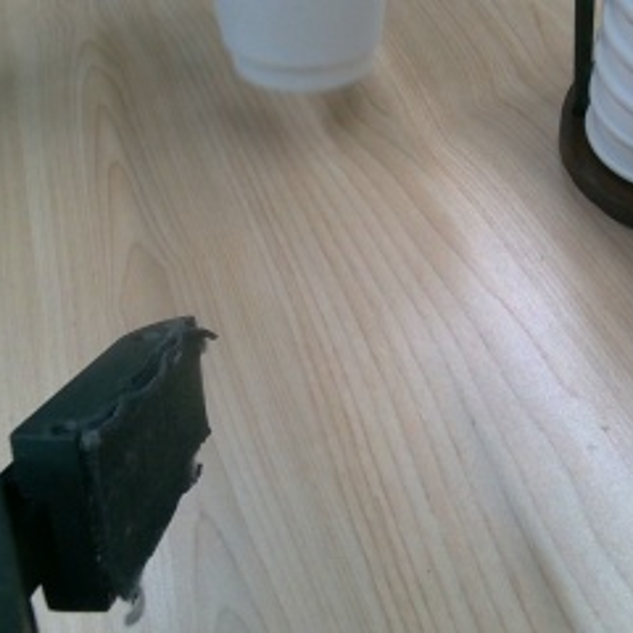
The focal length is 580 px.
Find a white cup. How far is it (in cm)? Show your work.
Position in the image: (301, 43)
Opposite edges: (228, 46), (375, 46)
Size in pixels = 375 − 228 = 147 px
Real size ≈ 6.1 cm
Distance from the camera = focal length × real size / size in pixels = 580 × 6.1 / 147 = 24.1 cm
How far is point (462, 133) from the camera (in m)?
0.253
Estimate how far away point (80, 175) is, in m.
0.282
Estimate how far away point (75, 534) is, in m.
0.064
